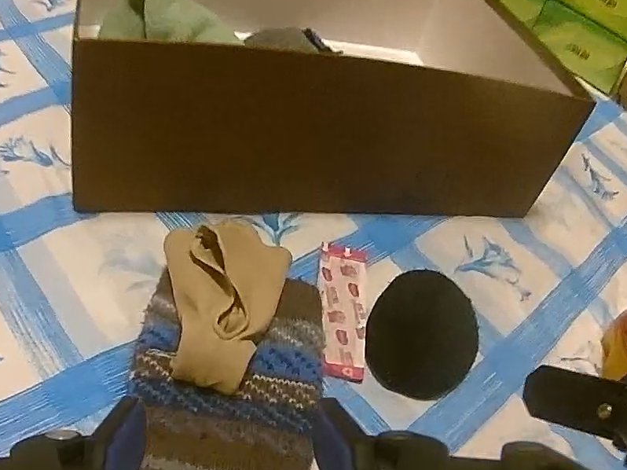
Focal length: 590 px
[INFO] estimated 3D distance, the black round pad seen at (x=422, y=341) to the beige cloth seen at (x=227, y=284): 122 millimeters
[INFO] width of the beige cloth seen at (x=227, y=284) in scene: 50 millimeters
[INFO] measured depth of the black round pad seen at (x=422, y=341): 321 millimeters
